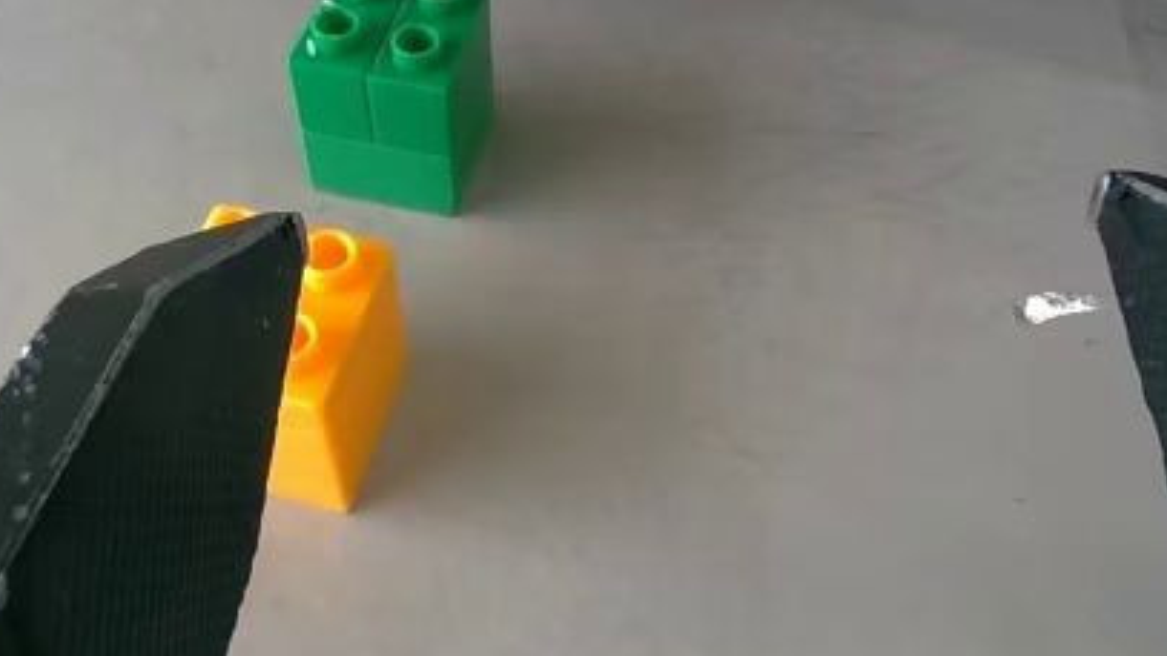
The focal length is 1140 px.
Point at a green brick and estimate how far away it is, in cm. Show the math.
Pixel: (334, 50)
Opposite edges: (301, 35), (376, 53)
Size in pixels = √((376 − 301)² + (53 − 35)²) = 77 px
Real size ≈ 1.4 cm
Distance = focal length × real size ÷ size in pixels = 1140 × 1.4 ÷ 77 = 20.7 cm
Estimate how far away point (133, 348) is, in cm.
7.0
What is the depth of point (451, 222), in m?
0.226
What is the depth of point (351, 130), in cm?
21.8
